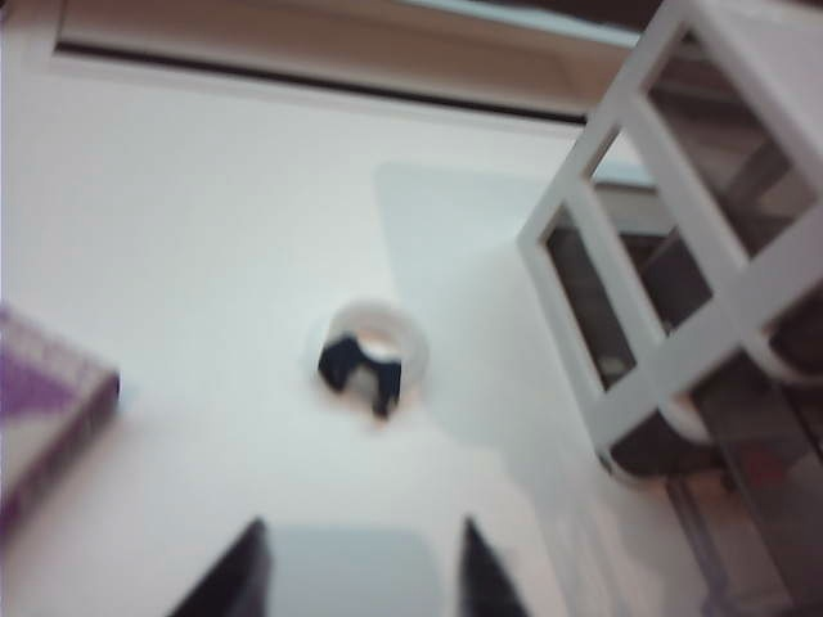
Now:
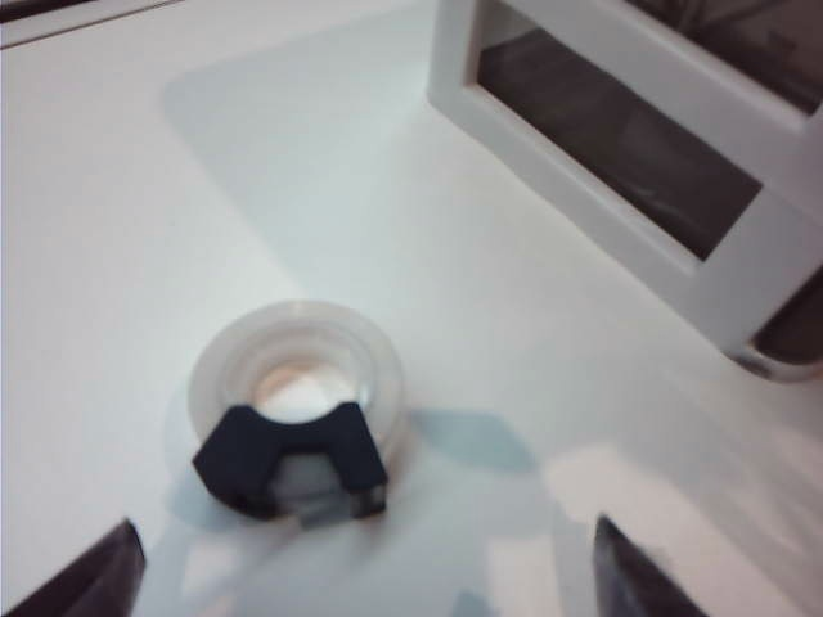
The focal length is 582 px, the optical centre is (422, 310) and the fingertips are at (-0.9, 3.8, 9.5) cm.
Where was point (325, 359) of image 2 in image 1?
[395, 339]
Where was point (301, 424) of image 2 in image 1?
[373, 361]
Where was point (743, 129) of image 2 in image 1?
[636, 332]
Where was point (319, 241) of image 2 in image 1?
[420, 281]
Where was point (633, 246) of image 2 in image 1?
[578, 372]
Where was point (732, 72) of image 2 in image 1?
[644, 302]
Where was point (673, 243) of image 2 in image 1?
[597, 378]
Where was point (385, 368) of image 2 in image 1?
[421, 355]
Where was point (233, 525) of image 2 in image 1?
[320, 386]
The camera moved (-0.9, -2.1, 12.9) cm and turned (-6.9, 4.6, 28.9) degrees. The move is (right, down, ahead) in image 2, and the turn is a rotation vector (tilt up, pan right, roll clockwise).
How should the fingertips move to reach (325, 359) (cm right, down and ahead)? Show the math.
In image 1: (395, 339)
Lens distortion: small
Corrected for the turn = (395, 339) rotated by (6.9, -4.6, -28.9) degrees = (350, 293)
Disparity in y = 293 - 359 = -66 px
Pixels from centre = 293 - 310 = -17 px
Depth = (focal length · move down - pixels from centre · move ahead) / disparity = (582 · (-2.1) - (-17) · 12.9) / (-66) = (-1222.2 - (-219.3)) / (-66) = -1002.9 / (-66) = 15.2 cm
Right of the camera = (x - centre x) · depth / focal length = (325 - 422) · 15.2 / 582 = -2.5 cm
Down from the camera = (y - centre y) · depth / focal length = (359 - 310) · 15.2 / 582 = 1.3 cm
Offset = (right, down, depth) - fingertips = (-2.5, 1.3, 15.2) - (-0.9, 3.8, 9.5) = (-1.6, -2.5, 5.7) cm
If I closed now, would that point be between the fingertips? no
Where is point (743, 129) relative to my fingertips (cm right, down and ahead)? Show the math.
In image 1: (636, 332)
Lens distortion: small
Corrected for the turn = (636, 332) rotated by (6.9, -4.6, -28.9) degrees = (556, 171)
Disparity in x = 556 - 743 = -187 px
Pixels from centre = 556 - 422 = 134 px
Depth = (focal length · move right - pixels from centre · move ahead) / disparity = (582 · (-0.9) - 134 · 12.9) / (-187) = (-523.8 - 1728.6) / (-187) = -2252.4 / (-187) = 12.0 cm
Right of the camera = (x - centre x) · depth / focal length = (743 - 422) · 12.0 / 582 = 6.6 cm
Down from the camera = (y - centre y) · depth / focal length = (129 - 310) · 12.0 / 582 = -3.7 cm
Offset = (right, down, depth) - fingertips = (6.6, -3.7, 12.0) - (-0.9, 3.8, 9.5) = (7.5, -7.5, 2.5) cm
If I closed now, would that point be between the fingertips? no
